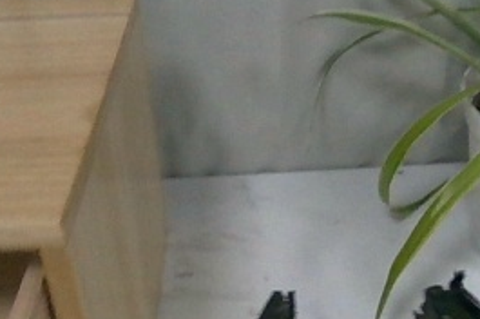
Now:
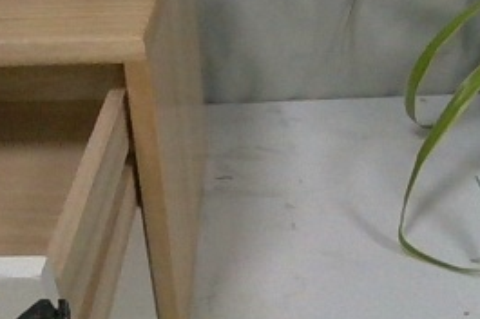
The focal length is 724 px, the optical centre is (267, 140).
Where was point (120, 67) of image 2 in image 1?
[36, 252]
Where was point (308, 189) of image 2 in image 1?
[275, 289]
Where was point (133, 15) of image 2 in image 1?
[53, 181]
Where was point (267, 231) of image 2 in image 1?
out of view
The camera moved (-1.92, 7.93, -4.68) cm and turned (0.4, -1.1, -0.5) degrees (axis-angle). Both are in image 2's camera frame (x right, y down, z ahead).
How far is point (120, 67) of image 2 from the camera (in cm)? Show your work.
Match in image 1: (36, 252)
Lens distortion: small
Corrected for the turn = (36, 252) rotated by (-0.4, 1.1, 0.5) degrees = (50, 255)
Disparity in y = 255 - 67 = 188 px
Pixels from centre = 255 - 140 = 115 px
Depth = (focal length * move down - pixels from centre * move ahead) / disparity = (724 * 7.93 - 115 * (-4.68)) / 188 = (5741.32 - (-538.2)) / 188 = 6279.52 / 188 = 33.4 cm
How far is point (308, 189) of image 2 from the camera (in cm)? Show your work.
Match in image 1: (275, 289)
Lens distortion: small
Corrected for the turn = (275, 289) rotated by (-0.4, 1.1, 0.5) degrees = (288, 294)
Disparity in y = 294 - 189 = 105 px
Pixels from centre = 294 - 140 = 154 px
Depth = (focal length * move down - pixels from centre * move ahead) / disparity = (724 * 7.93 - 154 * (-4.68)) / 105 = (5741.32 - (-720.72)) / 105 = 6462.04 / 105 = 61.5 cm
